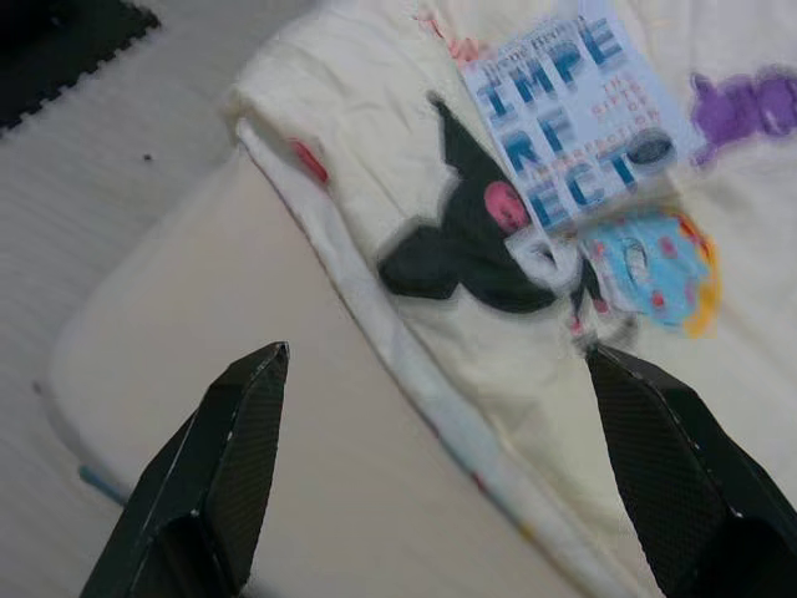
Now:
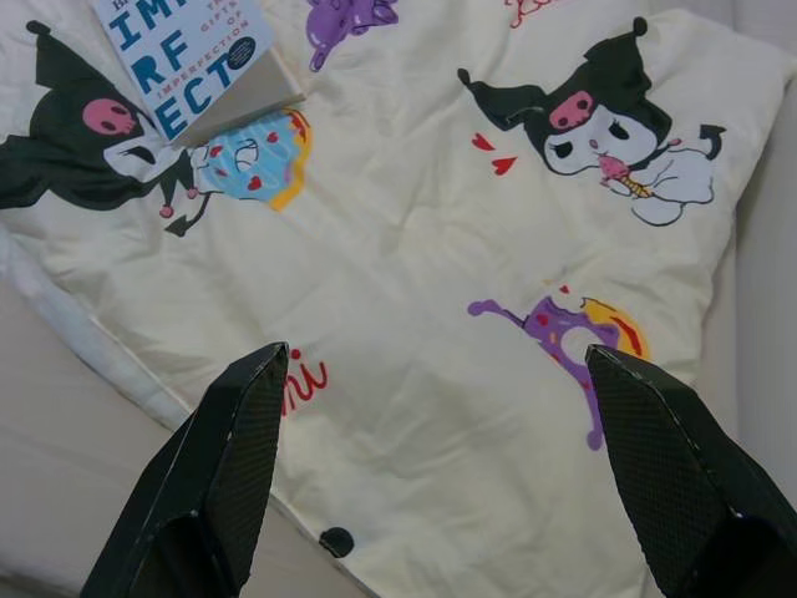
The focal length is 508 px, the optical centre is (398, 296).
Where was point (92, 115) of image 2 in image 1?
[492, 200]
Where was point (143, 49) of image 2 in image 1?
[516, 122]
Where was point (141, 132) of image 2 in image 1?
[529, 221]
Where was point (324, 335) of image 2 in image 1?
out of view
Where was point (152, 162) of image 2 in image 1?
[554, 262]
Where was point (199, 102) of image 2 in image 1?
[586, 193]
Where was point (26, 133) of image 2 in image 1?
[433, 216]
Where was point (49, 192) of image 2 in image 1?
[459, 287]
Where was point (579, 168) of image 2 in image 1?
out of view
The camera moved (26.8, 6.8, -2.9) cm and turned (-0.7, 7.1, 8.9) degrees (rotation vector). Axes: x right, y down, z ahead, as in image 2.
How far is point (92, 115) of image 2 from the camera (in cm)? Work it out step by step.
Same point in image 1: (492, 200)
Lens distortion: small
Corrected for the turn = (492, 200) rotated by (0.7, -7.1, -8.9) degrees = (412, 186)
Parallax in x = 412 - 92 = 320 px
Pixels from centre = 412 - 398 = 14 px
Depth = (focal length * move right - pixels from centre * move ahead) / parallax = (508 * 26.8 - 14 * (-2.9)) / 320 = (13614.4 - (-40.6)) / 320 = 13655 / 320 = 42.7 cm
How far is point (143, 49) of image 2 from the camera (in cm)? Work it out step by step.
Same point in image 1: (516, 122)
Lens distortion: small
Corrected for the turn = (516, 122) rotated by (0.7, -7.1, -8.9) degrees = (424, 107)
Parallax in x = 424 - 143 = 281 px
Pixels from centre = 424 - 398 = 26 px
Depth = (focal length * move right - pixels from centre * move ahead) / parallax = (508 * 26.8 - 26 * (-2.9)) / 281 = (13614.4 - (-75.4)) / 281 = 13689.8 / 281 = 48.7 cm
